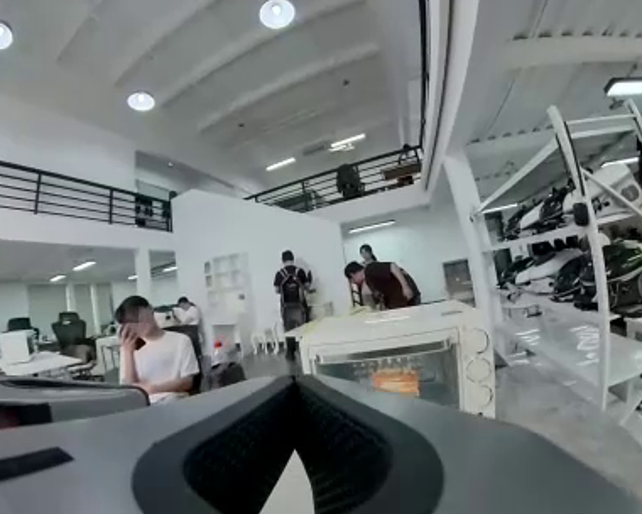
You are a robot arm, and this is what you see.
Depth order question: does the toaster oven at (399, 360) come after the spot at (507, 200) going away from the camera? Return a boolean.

false

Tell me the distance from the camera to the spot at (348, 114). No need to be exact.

The spot at (348, 114) lies at roughly 5.3 metres from the camera.

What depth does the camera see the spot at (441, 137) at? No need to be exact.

From the look of it, the spot at (441, 137) is 2.6 metres from the camera.

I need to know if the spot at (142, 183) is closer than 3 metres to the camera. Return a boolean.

false

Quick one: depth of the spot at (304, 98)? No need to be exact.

The distance from the camera to the spot at (304, 98) comes out to 5.1 metres.

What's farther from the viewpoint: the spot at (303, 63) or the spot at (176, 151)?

Of the pair the spot at (303, 63) and the spot at (176, 151), the one farther out is the spot at (176, 151).

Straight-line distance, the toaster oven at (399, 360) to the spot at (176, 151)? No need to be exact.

The Euclidean distance from the toaster oven at (399, 360) to the spot at (176, 151) measures 6.1 metres.

